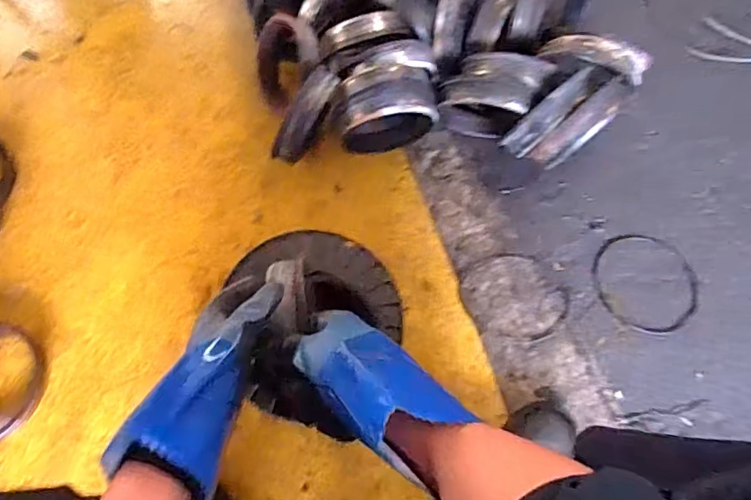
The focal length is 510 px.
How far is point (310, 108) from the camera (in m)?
0.822
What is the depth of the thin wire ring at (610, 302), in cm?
79.0
